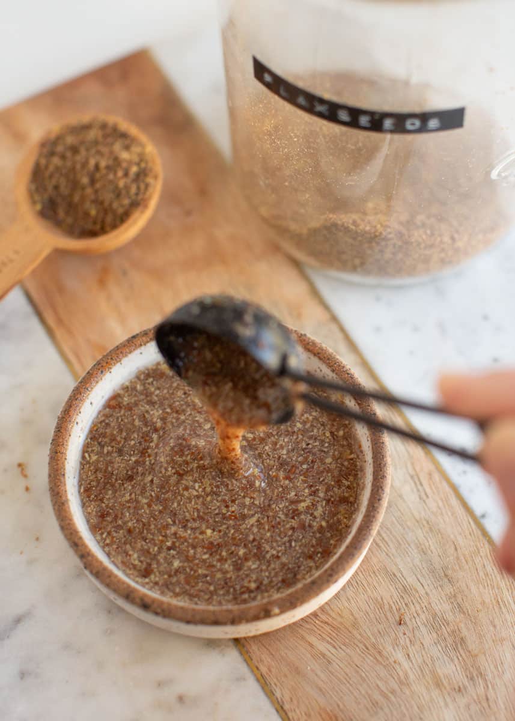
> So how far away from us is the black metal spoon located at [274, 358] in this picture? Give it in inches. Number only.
11.4
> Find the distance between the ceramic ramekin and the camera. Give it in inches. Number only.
12.1
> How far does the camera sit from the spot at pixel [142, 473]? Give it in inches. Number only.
13.6
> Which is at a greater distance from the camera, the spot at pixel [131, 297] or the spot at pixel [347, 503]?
spot at pixel [131, 297]
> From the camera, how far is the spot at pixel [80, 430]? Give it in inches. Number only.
13.6
